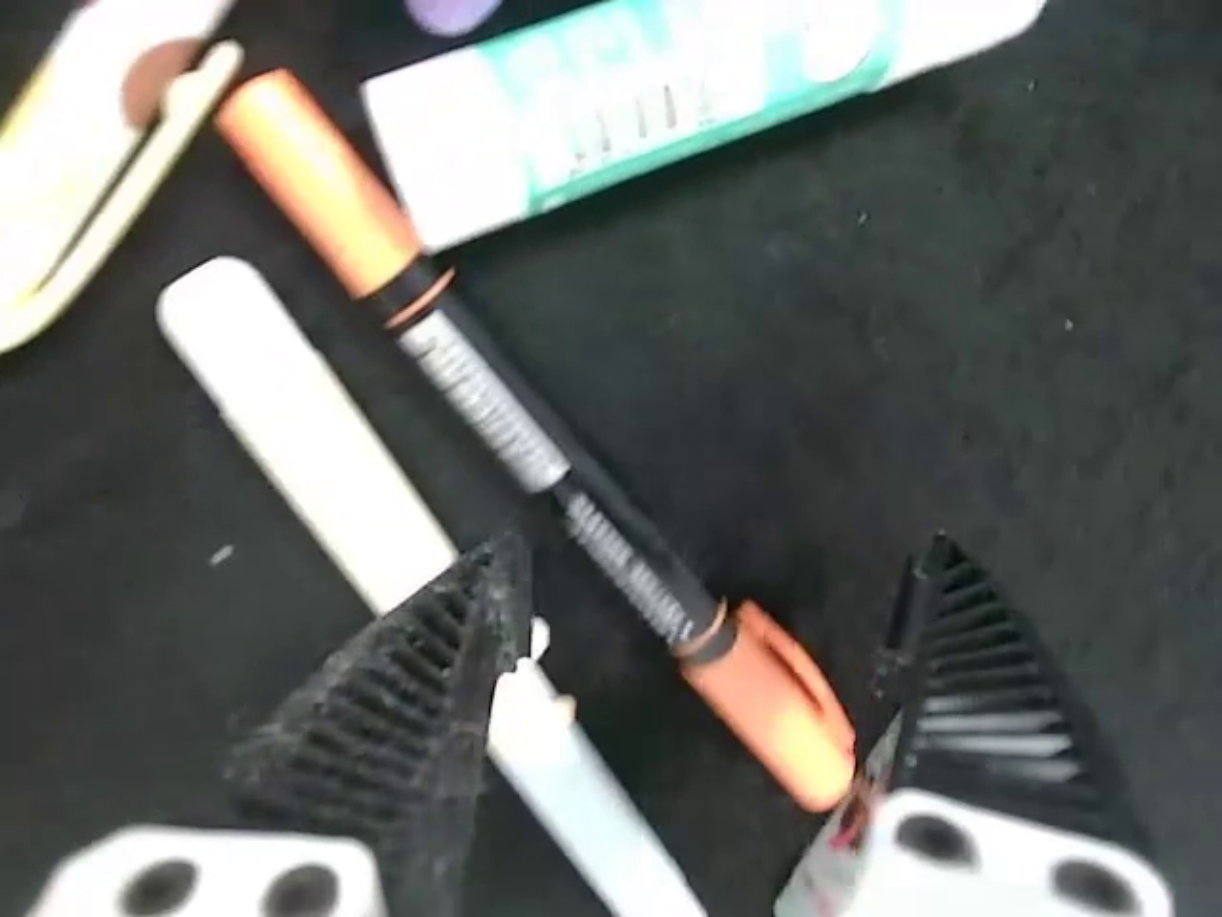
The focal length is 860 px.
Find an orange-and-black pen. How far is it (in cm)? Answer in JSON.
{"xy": [753, 673], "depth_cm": 14.2}
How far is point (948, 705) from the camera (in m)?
0.09
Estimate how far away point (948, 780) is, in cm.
8.5
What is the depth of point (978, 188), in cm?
13.8
